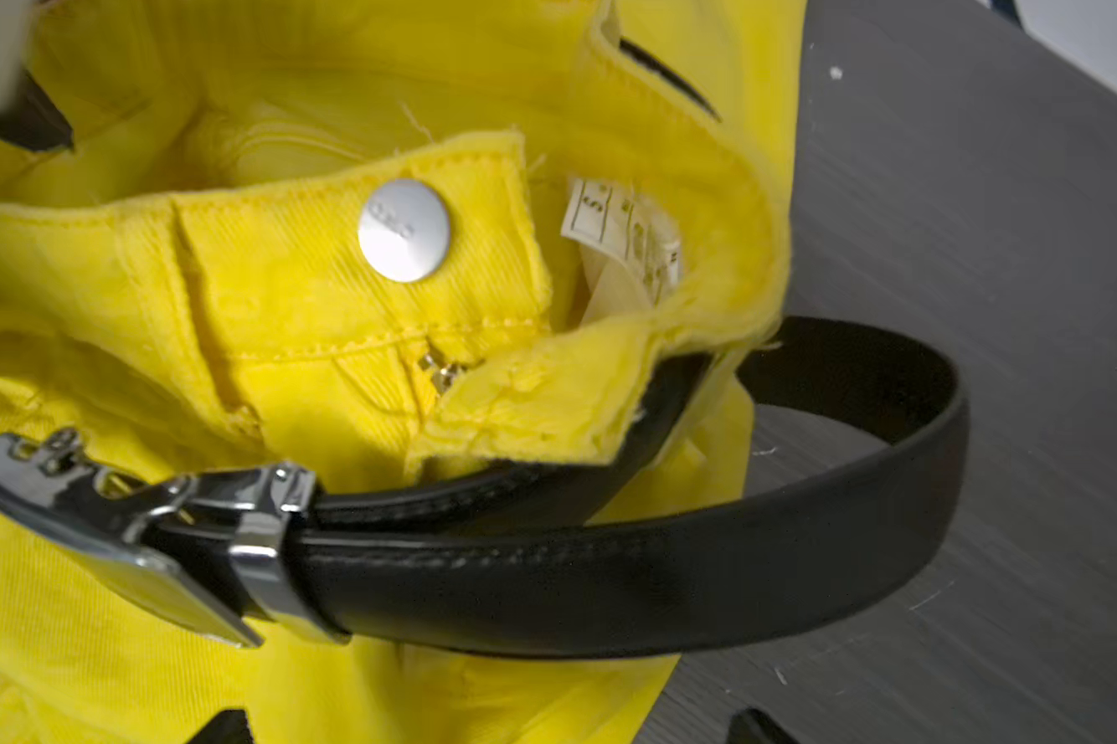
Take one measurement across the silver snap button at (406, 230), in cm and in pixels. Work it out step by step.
Physical size ≈ 1.9 cm
Opposite edges: (358, 230), (451, 230)
Size in pixels = 451 - 358 = 93 px
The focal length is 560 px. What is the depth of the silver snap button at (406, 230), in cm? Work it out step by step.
Distance from the camera = focal length × physical size / size in pixels = 560 × 1.9 / 93 = 11.4 cm
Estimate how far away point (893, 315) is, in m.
0.279
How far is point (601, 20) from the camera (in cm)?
13.6
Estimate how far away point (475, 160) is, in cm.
11.0
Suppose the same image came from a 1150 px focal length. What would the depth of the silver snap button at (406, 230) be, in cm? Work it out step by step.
Distance from the camera = focal length × physical size / size in pixels = 1150 × 1.9 / 93 = 23.5 cm
